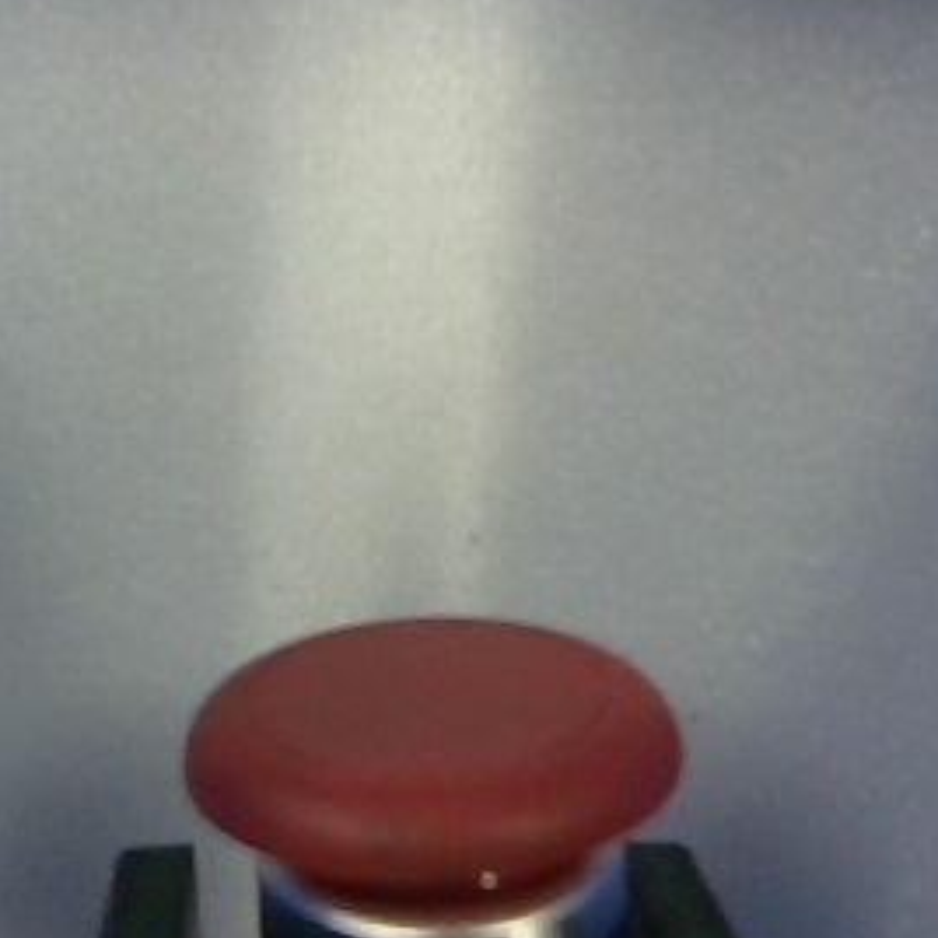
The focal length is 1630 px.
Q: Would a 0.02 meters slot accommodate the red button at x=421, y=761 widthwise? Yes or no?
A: No
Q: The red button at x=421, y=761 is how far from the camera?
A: The camera is 135 millimeters from the red button at x=421, y=761.
